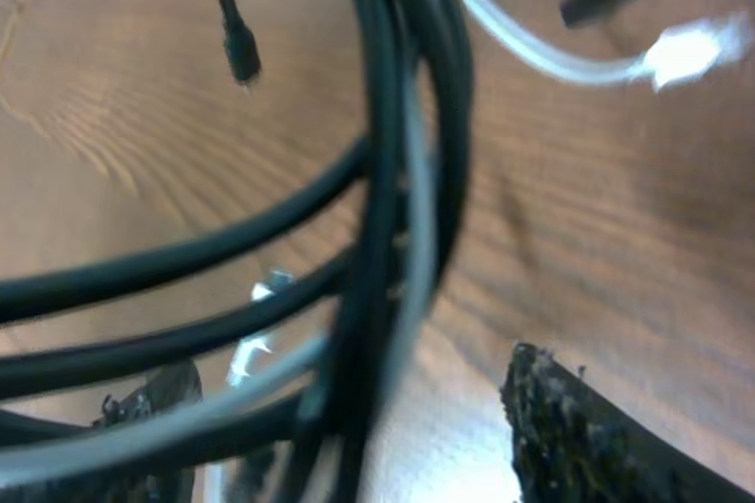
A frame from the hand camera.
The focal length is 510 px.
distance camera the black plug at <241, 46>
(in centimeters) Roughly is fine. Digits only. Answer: 35
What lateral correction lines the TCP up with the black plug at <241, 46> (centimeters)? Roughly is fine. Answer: 7 left
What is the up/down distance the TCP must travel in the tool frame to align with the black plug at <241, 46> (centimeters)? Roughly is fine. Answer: 3 up
